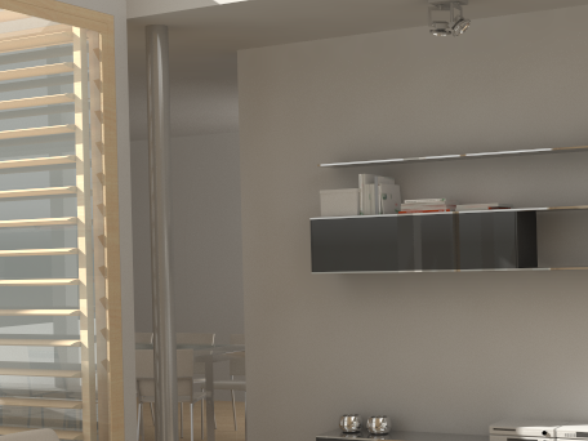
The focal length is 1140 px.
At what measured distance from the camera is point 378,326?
21.1 ft

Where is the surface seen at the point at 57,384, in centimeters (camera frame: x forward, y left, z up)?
(541, 111, -78)

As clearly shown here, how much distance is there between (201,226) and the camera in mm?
11704

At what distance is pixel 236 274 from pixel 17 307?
6.30 meters

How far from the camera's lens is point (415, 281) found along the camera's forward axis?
6.31 m

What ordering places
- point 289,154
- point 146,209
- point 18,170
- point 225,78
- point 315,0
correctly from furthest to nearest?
point 146,209
point 225,78
point 289,154
point 315,0
point 18,170

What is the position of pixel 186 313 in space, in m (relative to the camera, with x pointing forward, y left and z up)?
(11.79, 1.10, -0.96)

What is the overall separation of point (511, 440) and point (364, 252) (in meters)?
1.26

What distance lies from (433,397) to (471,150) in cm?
137

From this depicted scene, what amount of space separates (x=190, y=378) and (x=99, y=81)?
2994 mm

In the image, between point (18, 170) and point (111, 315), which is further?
point (111, 315)

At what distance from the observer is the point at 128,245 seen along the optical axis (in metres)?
5.90

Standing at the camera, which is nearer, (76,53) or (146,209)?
(76,53)

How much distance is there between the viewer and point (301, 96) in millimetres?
6703

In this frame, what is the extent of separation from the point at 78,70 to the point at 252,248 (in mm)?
1721

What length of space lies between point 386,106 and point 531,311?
1.41 metres

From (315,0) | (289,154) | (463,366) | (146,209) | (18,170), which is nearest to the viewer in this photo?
(18,170)

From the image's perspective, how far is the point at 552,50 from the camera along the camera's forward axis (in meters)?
5.93

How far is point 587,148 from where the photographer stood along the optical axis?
568 centimetres

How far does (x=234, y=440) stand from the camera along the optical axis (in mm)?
9049

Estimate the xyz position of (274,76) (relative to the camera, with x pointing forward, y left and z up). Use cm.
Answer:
(680, 12, 85)

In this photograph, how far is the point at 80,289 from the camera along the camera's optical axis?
5.58m

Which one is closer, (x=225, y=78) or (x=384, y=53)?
(x=384, y=53)
